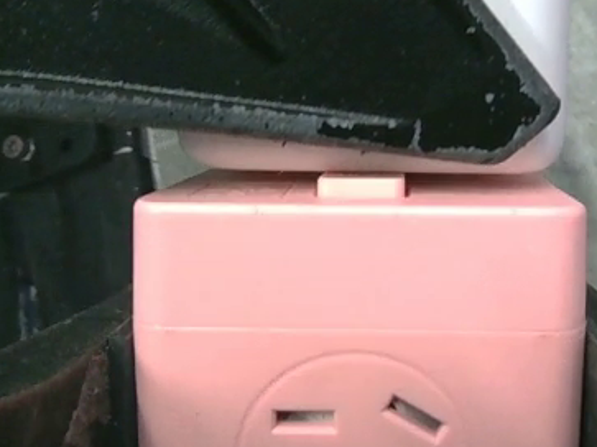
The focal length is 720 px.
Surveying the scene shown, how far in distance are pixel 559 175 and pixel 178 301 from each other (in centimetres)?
17.7

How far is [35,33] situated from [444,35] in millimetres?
47

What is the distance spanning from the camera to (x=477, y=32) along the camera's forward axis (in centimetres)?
8.2

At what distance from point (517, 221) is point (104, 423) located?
56mm

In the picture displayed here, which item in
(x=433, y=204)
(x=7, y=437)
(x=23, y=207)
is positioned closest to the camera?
(x=7, y=437)

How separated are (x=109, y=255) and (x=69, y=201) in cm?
3.2

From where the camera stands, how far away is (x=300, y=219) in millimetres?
92

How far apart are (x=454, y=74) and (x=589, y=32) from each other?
0.182 meters

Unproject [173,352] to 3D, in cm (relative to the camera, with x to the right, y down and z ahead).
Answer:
(-1.6, 1.6, 9.7)

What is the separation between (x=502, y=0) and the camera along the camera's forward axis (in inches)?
3.69

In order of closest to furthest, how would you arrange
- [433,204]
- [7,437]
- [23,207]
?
1. [7,437]
2. [433,204]
3. [23,207]

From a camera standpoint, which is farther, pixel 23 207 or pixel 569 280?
pixel 23 207

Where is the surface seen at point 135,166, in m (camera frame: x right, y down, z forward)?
(-0.067, -0.024, 0.310)

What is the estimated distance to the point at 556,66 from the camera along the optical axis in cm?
9.6

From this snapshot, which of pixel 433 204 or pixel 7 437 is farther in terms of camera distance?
pixel 433 204

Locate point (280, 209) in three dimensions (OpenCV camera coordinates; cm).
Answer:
(-0.2, -0.2, 9.2)

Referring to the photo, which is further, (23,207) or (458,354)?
(23,207)

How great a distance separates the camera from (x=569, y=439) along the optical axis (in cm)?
9.2

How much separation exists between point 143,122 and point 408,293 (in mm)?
38

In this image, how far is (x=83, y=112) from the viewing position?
0.276 feet

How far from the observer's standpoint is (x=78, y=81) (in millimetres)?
86

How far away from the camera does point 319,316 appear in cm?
9.3

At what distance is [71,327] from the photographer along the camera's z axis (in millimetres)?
106
